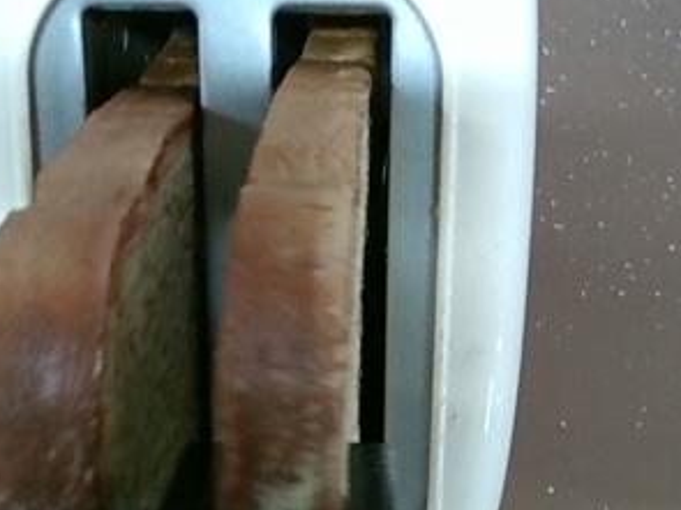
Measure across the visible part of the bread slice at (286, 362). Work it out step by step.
Actual size ≈ 2.2 cm
Edge pixels: (215, 359), (355, 366)
Size in the image = √((355 − 215)² + (366 − 359)²) = 140 px
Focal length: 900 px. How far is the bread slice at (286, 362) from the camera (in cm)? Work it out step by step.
Depth = focal length × actual size / size in the image = 900 × 2.2 / 140 = 14.1 cm
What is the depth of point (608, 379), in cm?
36.8
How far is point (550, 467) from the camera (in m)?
0.378
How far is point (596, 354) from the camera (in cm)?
36.6
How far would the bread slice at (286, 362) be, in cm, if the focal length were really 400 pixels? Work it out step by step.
Depth = focal length × actual size / size in the image = 400 × 2.2 / 140 = 6.3 cm
